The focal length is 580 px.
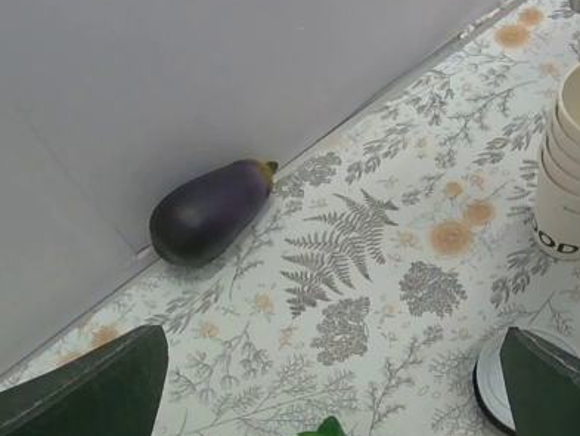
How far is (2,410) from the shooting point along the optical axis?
0.091 metres

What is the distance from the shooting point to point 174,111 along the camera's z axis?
54.4 centimetres

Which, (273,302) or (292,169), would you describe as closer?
(273,302)

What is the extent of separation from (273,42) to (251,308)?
253mm

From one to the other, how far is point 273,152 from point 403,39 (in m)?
0.197

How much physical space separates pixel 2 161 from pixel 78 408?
16.80 inches

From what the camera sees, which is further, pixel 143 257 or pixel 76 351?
pixel 143 257

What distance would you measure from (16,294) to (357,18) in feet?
1.410

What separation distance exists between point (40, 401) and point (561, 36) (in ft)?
2.382

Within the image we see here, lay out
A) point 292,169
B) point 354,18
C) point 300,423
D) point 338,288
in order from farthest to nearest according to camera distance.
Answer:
point 292,169
point 354,18
point 338,288
point 300,423

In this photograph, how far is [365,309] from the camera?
1.758 feet

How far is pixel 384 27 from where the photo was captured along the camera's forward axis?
2.096ft

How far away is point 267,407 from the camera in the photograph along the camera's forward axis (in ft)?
1.653

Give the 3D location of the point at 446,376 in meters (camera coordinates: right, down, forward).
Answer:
(0.136, 0.137, 0.484)

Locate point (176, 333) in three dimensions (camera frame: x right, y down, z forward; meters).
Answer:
(-0.109, 0.112, 0.565)

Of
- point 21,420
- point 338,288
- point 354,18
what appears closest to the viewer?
point 21,420

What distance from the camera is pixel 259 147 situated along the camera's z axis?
2.068 feet

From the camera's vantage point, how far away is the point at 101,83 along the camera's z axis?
487 millimetres

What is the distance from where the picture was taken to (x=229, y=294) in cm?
57.6

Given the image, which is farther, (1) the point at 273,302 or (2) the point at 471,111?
(2) the point at 471,111

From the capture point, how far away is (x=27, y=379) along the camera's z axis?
1.900ft

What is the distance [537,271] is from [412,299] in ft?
0.393

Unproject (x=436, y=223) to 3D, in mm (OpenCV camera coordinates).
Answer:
(146, 6, 571)
